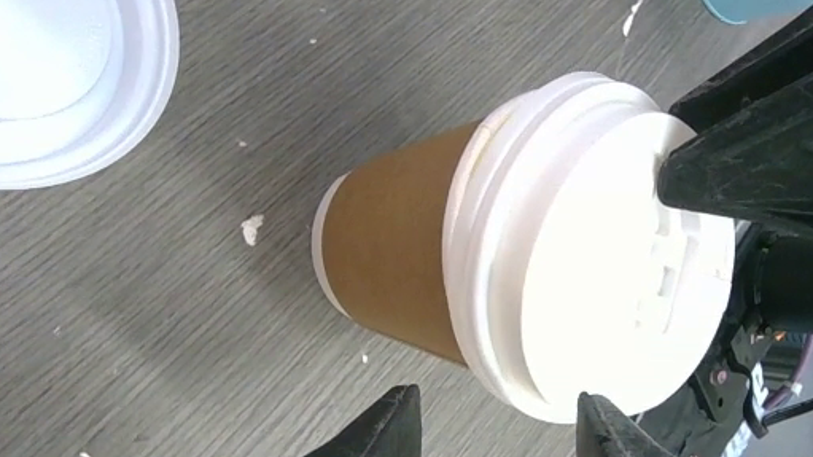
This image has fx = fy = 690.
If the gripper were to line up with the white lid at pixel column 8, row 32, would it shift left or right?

Left, judging by the image.

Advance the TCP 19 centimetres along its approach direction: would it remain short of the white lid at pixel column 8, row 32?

No.

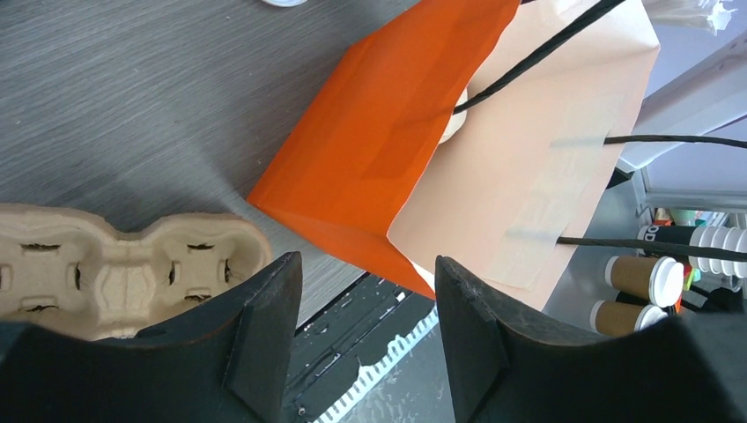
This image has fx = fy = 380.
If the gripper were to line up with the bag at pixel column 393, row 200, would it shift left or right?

Right, judging by the image.

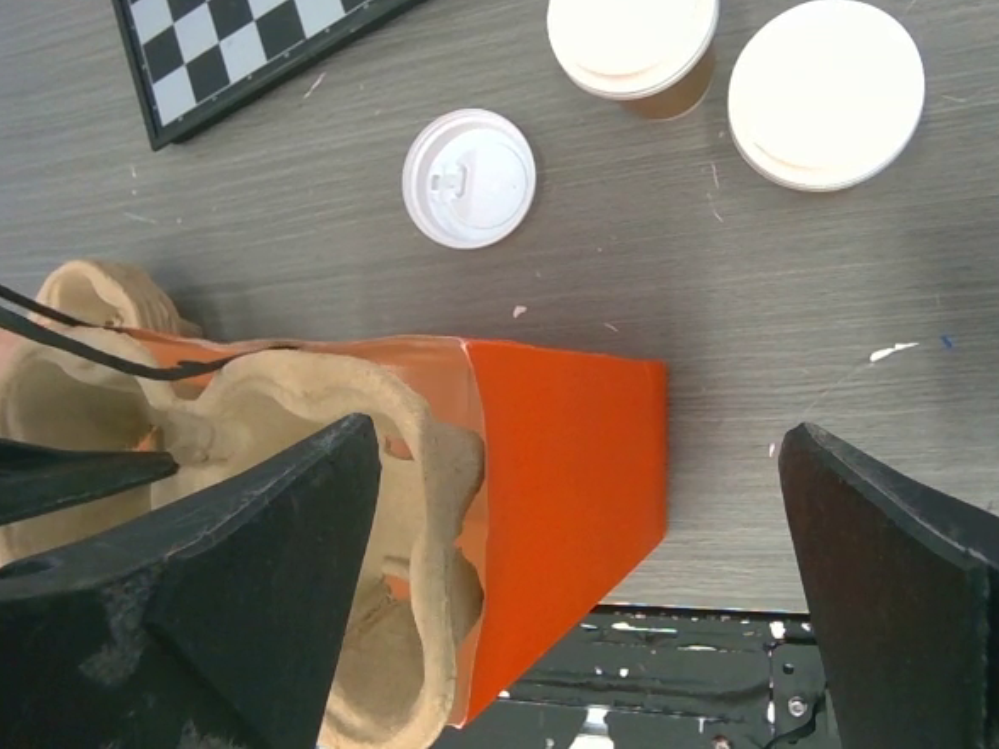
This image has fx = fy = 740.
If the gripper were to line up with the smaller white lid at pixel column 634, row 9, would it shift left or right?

Right, judging by the image.

